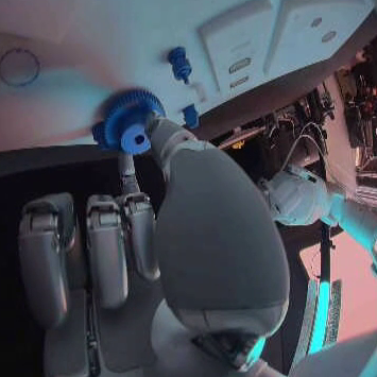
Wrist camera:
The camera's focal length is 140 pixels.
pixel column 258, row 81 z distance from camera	0.19 meters.
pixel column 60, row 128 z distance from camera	0.09 meters.
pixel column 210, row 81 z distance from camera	0.15 meters.
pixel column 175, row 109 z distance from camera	0.19 meters.
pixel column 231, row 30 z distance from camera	0.07 meters.
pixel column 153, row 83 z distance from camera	0.11 meters.
